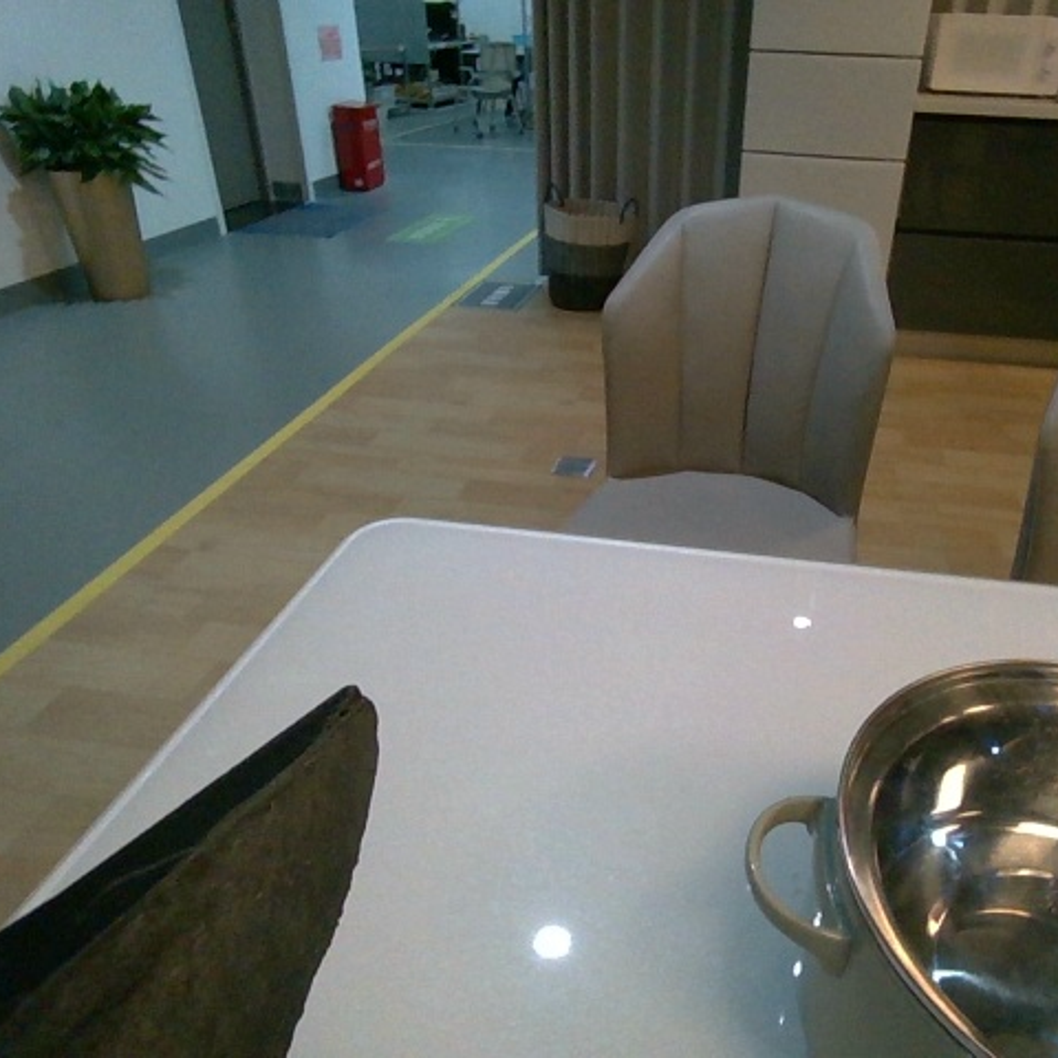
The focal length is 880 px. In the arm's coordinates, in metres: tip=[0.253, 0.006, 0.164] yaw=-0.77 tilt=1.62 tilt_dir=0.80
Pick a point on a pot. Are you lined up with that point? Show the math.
Pot: at (860, 995)
Where the gripper would land, going straight down: below the image
Offset right in the image ≈ 0.077 m
Offset up in the image ≈ 0.135 m
Image right, in the arm's axes = (cos(yaw), sin(yaw)) = (cos(-0.77), sin(-0.77)) = (0.718, -0.696)
Image up, in the arm's axes = (-sin(yaw), cos(yaw)) = (0.696, 0.718)
Move = offset right × image right + offset up × image up = 0.077 × (0.718, -0.696) + 0.135 × (0.696, 0.718) = (0.149, 0.043) m
New position = tip + move = (0.253, 0.006) + (0.149, 0.043) = (0.402, 0.049) m
Distance to move = √(0.149² + 0.043²) = 0.155 m
Lined up (within 0.02 m)? 0.155 ≥ 0.02, so no
